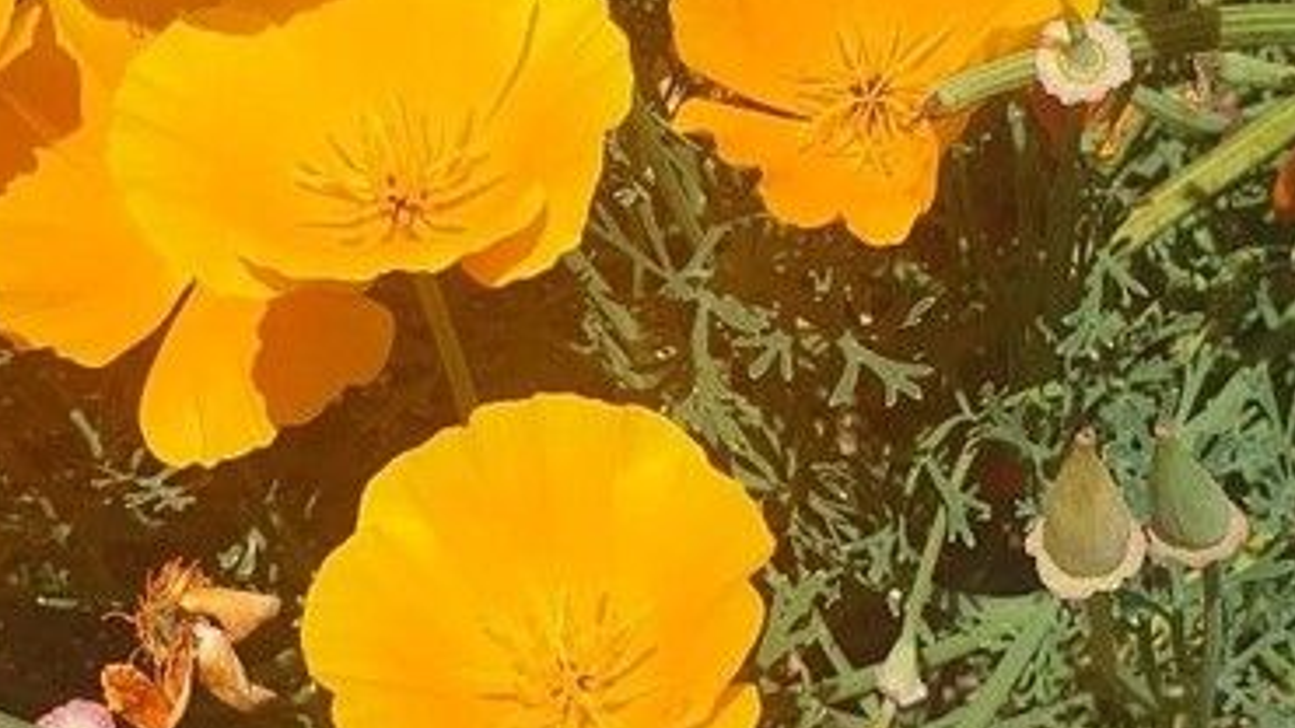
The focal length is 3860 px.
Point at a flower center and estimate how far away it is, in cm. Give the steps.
Location: (397, 180)
Edges: (299, 187), (481, 162)
Size in pixels = sqrt((481 - 299)^2 + (187 - 162)^2) = 184 px
Actual size ≈ 2.2 cm
Distance = focal length * actual size / size in pixels = 3860 * 2.2 / 184 = 46.2 cm
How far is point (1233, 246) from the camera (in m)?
0.573
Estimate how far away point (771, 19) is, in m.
0.487
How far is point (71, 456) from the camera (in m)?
0.576
